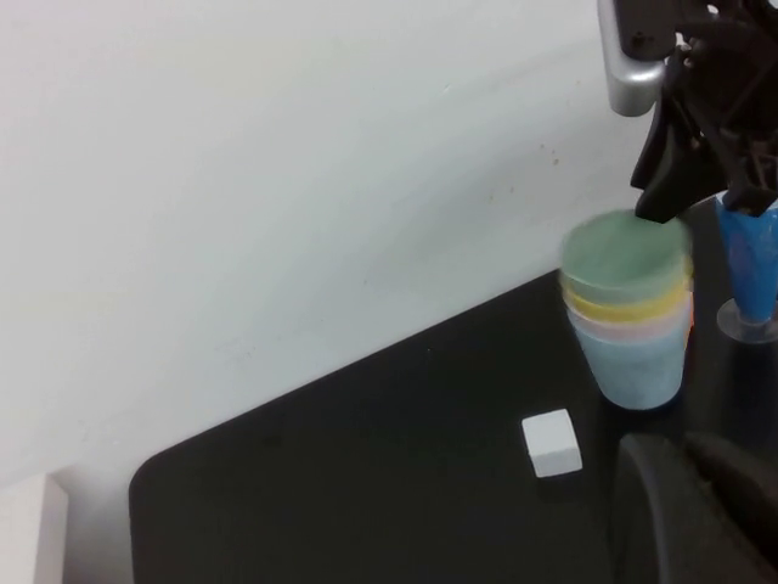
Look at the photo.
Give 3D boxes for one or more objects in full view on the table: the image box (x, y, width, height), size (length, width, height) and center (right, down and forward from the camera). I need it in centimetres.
1. stacked pastel cup: [560, 210, 133, 200]; [7.9, 7.1, 14.4]; [17.4, 2.9, 52.6] cm
2. white cube: [522, 409, 60, 69]; [3.5, 3.4, 2.9]; [12.0, 11.4, 54.1] cm

